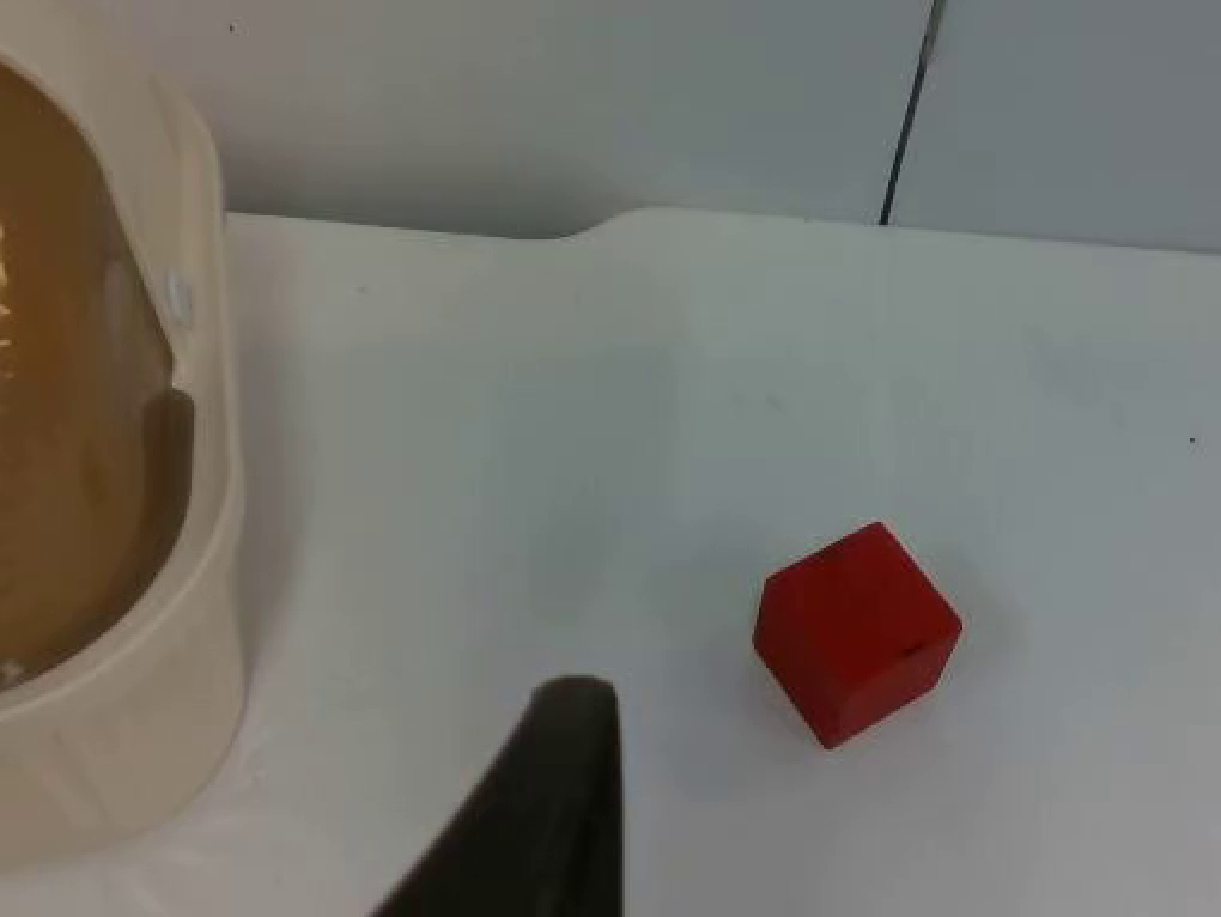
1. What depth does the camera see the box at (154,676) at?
roughly 414 mm
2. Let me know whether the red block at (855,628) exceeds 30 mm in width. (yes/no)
yes
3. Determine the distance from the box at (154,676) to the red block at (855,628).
roughly 225 mm
